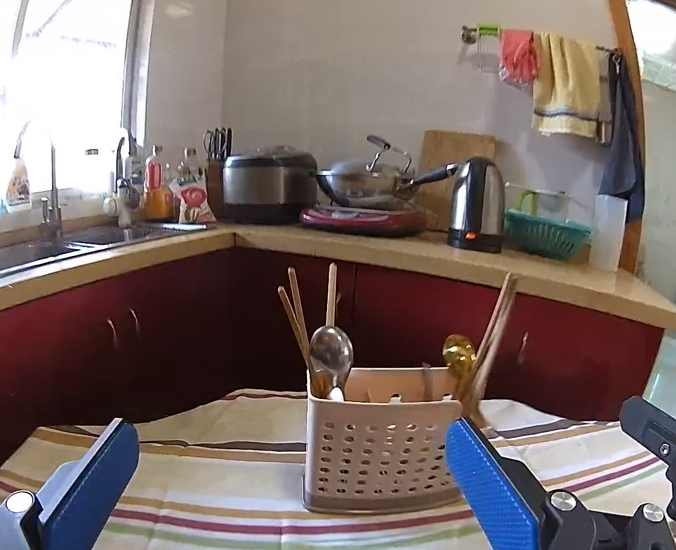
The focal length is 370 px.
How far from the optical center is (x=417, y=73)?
1.238m

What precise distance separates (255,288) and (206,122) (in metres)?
1.029

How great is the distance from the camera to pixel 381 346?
2.831ft

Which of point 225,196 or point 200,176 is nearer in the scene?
point 225,196

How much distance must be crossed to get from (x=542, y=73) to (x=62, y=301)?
143.9 centimetres

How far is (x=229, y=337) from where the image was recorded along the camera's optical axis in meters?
1.029

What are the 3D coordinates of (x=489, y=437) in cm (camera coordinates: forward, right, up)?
(48.4, 23.2, -23.1)

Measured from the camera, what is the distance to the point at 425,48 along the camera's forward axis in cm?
119.9

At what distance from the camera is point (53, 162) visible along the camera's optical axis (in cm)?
83.8

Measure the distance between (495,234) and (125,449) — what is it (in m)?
0.934

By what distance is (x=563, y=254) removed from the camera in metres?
0.924

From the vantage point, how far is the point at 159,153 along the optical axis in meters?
1.167

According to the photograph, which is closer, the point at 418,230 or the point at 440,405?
the point at 440,405

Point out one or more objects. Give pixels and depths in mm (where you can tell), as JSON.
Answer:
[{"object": "sink", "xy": [8, 258], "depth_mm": 751}, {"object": "window", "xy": [8, 96]}]

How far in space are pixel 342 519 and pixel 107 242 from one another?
0.930 metres

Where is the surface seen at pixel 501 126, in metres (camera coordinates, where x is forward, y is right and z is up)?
(1.151, 0.579, 0.528)

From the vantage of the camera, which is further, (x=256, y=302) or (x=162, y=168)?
(x=162, y=168)

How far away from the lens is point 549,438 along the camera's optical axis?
47.5 centimetres
